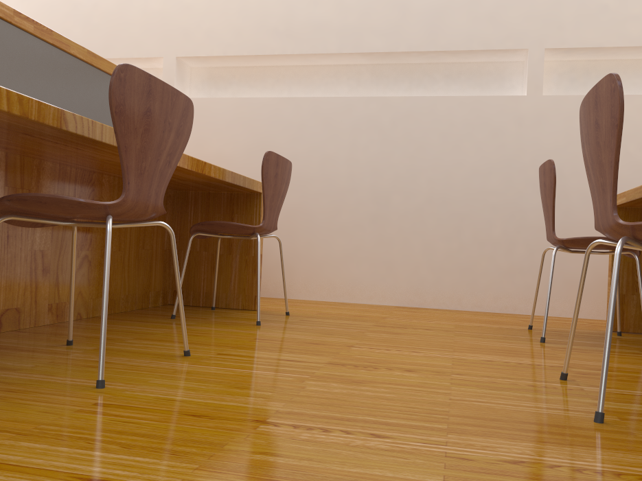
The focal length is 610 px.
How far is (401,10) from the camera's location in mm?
3522

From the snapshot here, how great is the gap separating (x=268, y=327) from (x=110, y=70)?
122cm

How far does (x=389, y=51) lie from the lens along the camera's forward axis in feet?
11.6

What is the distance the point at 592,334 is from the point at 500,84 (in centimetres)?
168

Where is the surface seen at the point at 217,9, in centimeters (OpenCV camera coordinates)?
(-64, -143, 378)

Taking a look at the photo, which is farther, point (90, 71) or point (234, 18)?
point (234, 18)

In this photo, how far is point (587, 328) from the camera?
9.17 feet

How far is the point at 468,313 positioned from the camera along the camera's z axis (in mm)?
3219

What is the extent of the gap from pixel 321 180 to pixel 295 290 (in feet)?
2.21

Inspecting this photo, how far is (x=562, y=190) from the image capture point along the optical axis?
3.30m

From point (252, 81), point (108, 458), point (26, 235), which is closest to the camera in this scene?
point (108, 458)

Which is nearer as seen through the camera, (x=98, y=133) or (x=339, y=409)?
(x=339, y=409)

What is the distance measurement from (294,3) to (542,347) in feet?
8.36

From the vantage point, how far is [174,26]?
12.6ft

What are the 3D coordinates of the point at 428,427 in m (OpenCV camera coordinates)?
(0.19, 0.33, 1.07)

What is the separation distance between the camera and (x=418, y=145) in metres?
3.48

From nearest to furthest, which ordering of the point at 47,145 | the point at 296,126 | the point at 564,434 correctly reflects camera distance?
1. the point at 564,434
2. the point at 47,145
3. the point at 296,126

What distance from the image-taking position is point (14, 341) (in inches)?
69.0

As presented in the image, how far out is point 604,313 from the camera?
127 inches

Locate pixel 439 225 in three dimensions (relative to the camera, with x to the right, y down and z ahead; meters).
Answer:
(0.67, -0.09, 3.44)

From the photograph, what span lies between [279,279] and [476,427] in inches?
103

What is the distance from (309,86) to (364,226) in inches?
39.5

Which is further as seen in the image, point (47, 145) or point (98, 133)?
point (47, 145)
